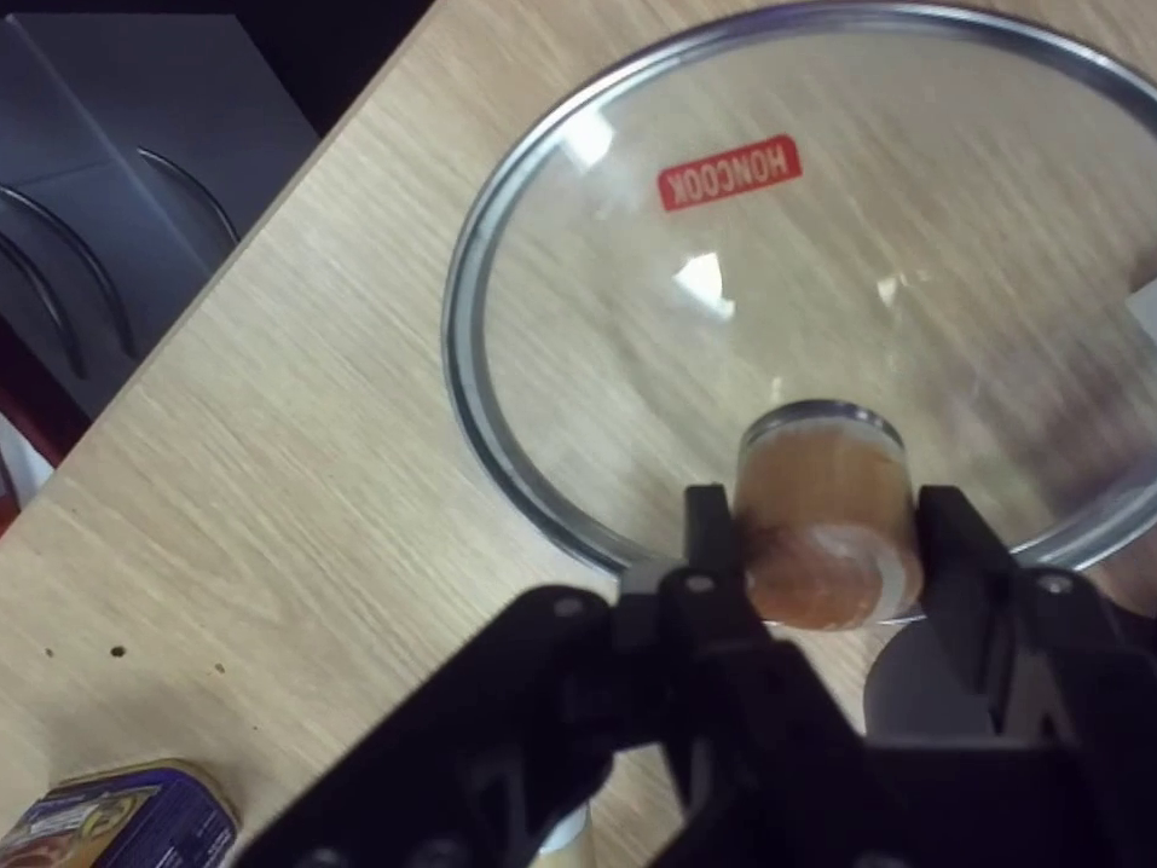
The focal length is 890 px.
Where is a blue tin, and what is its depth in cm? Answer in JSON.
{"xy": [139, 819], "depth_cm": 35.9}
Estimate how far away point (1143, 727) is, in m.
0.089
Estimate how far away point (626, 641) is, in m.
0.120
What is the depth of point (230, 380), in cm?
30.3
